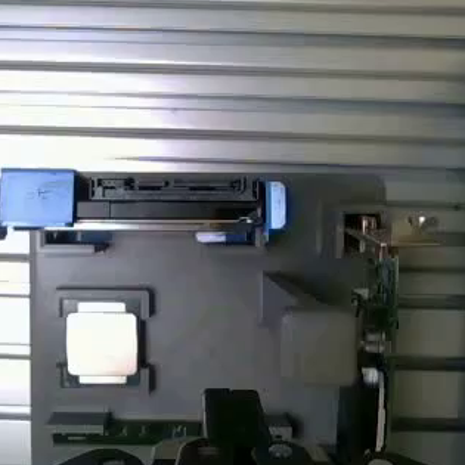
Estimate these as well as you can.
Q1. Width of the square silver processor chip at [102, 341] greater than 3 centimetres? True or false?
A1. True

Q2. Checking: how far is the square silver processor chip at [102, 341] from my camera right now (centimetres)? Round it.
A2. Approximately 34 centimetres

